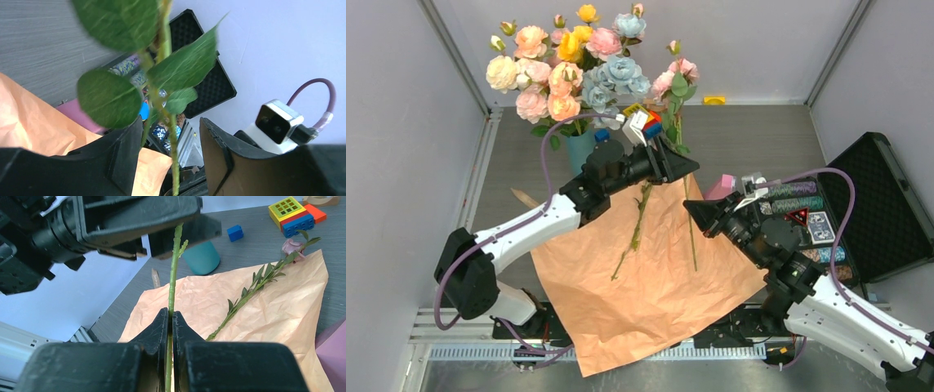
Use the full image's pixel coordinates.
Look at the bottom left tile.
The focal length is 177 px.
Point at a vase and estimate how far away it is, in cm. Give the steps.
Position in the image: (202, 257)
Endpoints: (189, 266), (216, 250)
Size in the image = √((216 - 189)² + (266 - 250)²) = 31 px
True size ≈ 9.3 cm
Distance = focal length × true size / size in the image = 177 × 9.3 / 31 = 53.1 cm
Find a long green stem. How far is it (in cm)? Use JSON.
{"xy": [174, 265], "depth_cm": 13.8}
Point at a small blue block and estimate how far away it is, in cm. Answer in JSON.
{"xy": [235, 232], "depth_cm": 55.8}
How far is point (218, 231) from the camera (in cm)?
15.4
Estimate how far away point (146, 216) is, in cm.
11.9
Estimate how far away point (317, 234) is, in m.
0.426
